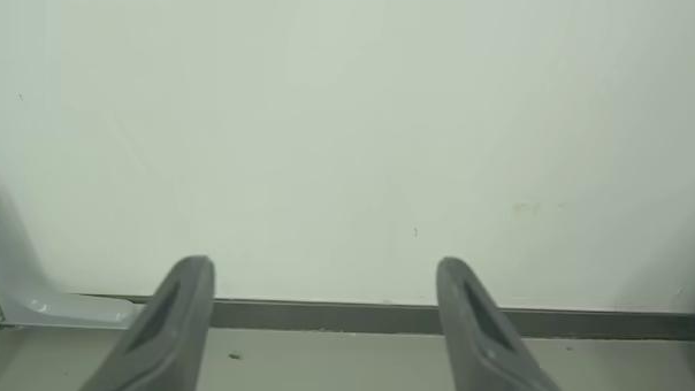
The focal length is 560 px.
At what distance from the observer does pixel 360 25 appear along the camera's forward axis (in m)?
0.571

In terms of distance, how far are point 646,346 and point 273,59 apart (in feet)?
2.072

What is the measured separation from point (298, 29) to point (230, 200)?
0.213m

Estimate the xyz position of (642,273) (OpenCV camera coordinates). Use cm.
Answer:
(38.3, 10.1, 73.3)

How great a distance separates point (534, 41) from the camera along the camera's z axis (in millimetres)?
581

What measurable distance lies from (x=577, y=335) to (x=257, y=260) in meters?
0.455

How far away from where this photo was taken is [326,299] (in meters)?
0.746

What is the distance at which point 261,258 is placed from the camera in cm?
70.7

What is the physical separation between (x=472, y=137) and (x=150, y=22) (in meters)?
0.356

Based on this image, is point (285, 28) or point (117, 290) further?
point (117, 290)

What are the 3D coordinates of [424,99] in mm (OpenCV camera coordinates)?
(81, -100, 609)

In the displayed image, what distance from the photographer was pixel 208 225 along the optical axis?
68.2cm

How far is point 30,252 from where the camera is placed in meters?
0.694

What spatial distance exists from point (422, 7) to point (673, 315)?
1.810 feet

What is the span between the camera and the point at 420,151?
2.098 ft

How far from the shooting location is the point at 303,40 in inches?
22.69

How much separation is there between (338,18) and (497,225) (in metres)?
0.309

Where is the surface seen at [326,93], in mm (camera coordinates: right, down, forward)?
(-22, -106, 604)

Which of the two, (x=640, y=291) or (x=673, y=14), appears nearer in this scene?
(x=673, y=14)

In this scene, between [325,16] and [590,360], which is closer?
[325,16]

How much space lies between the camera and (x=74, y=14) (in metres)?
0.557
